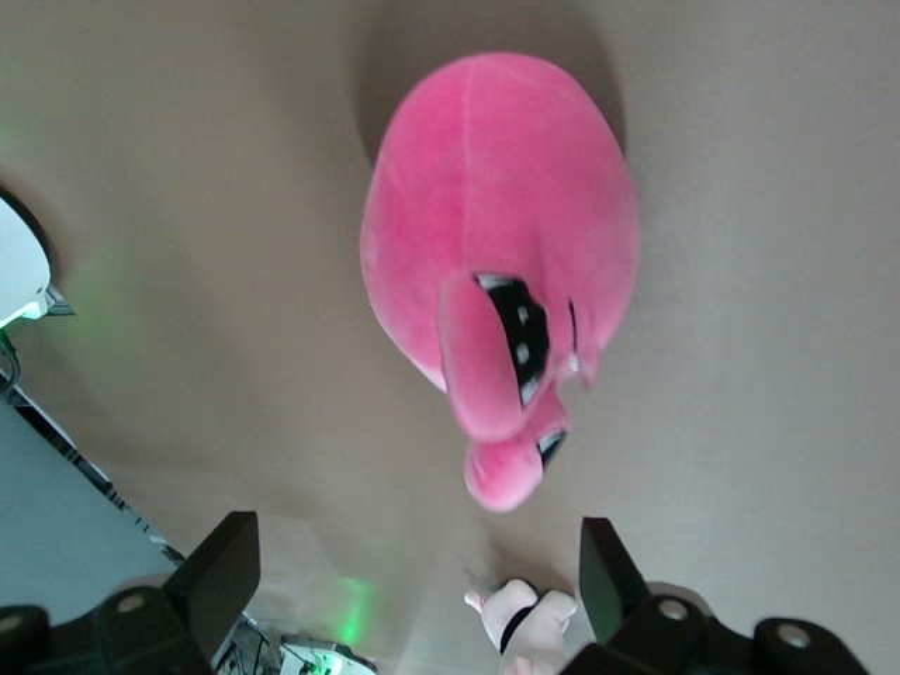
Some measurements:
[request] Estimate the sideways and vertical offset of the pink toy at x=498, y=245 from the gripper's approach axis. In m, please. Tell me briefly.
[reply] You'd move 0.028 meters to the right and 0.096 meters up.
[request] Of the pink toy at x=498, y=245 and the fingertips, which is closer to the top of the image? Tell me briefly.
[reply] The pink toy at x=498, y=245 is closer to the top edge than the fingertips.
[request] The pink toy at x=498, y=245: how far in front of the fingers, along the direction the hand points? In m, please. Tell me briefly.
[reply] Something like 0.057 meters.
